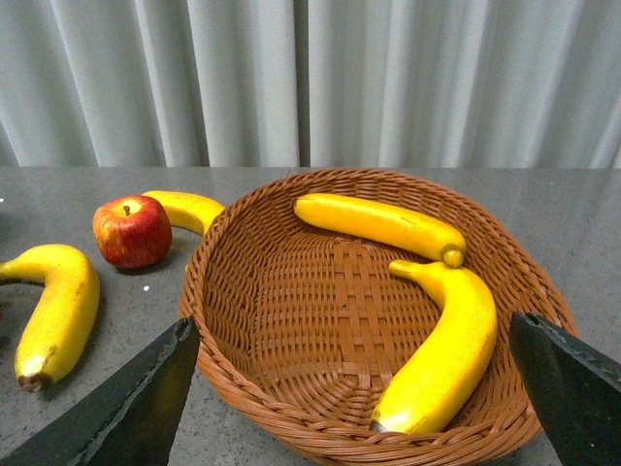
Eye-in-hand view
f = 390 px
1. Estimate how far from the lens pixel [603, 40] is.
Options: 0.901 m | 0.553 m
0.553 m
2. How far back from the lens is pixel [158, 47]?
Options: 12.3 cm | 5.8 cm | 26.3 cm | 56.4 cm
56.4 cm
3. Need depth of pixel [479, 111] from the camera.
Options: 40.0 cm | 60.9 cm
60.9 cm
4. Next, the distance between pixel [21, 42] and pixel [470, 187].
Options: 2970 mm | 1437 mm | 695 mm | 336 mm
695 mm
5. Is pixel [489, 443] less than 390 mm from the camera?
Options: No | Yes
Yes
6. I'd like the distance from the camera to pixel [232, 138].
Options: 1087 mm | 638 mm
638 mm
